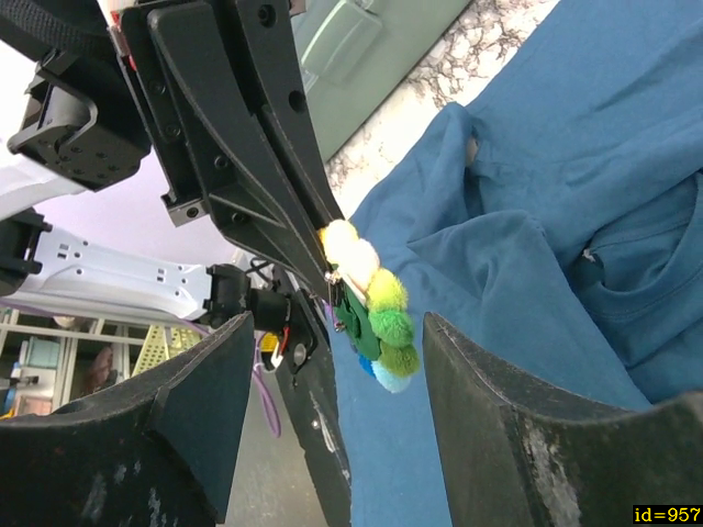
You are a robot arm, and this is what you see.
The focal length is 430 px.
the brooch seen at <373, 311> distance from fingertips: 0.5 inches
